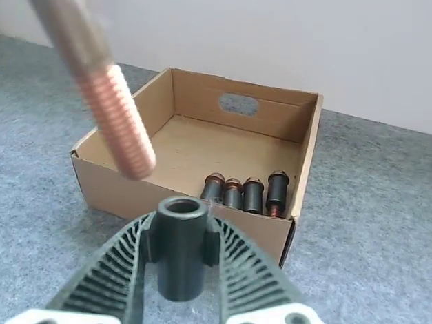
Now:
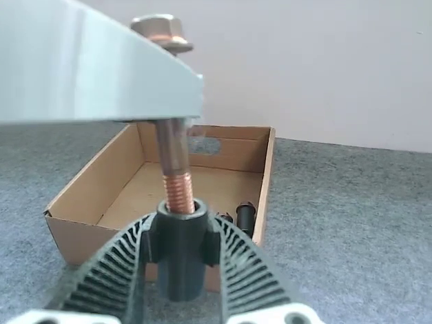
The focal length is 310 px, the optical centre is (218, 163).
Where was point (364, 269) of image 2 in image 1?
[399, 259]
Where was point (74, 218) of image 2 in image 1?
[101, 163]
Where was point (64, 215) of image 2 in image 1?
[91, 157]
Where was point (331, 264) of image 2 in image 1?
[364, 249]
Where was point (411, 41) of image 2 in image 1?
out of view
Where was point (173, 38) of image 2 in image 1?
moved
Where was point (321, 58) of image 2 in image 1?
[387, 22]
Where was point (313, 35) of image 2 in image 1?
out of view
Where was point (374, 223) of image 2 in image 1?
[416, 213]
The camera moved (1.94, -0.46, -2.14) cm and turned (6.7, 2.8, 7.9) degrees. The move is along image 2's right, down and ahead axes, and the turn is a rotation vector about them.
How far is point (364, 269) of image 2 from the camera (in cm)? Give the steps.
In image 1: (399, 259)
Lens distortion: small
Without the rotation = (399, 259) rotated by (-6.7, -2.8, -7.9) degrees = (400, 271)
Disparity in x = 400 - 364 = 36 px
Pixels from centre = 400 - 218 = 182 px
Depth = (focal length × move right - pixels from centre × move ahead) / disparity = (310 × 1.94 - 182 × (-2.14)) / 36 = (601.4 - (-389.48)) / 36 = 990.88 / 36 = 27.5 cm
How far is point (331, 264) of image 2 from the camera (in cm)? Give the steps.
In image 1: (364, 249)
Lens distortion: small
Without the rotation = (364, 249) rotated by (-6.7, -2.8, -7.9) degrees = (364, 266)
Disparity in x = 364 - 331 = 33 px
Pixels from centre = 364 - 218 = 146 px
Depth = (focal length × move right - pixels from centre × move ahead) / disparity = (310 × 1.94 - 146 × (-2.14)) / 33 = (601.4 - (-312.44)) / 33 = 913.84 / 33 = 27.7 cm
